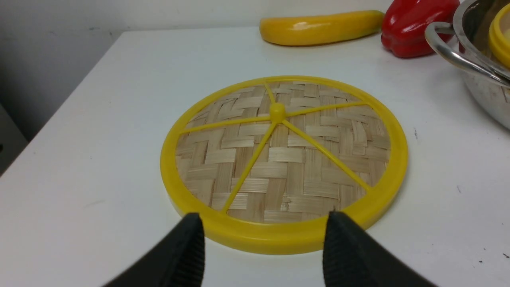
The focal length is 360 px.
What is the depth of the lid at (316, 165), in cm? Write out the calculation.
True span ≈ 20.2 cm
Edge pixels: (161, 165), (406, 165)
Span in pixels = 406 - 161 = 245 px
Depth = focal length × true span / span in pixels = 360 × 20.2 / 245 = 29.7 cm
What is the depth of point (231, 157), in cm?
30.0
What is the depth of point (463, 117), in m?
0.35
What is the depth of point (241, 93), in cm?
37.4
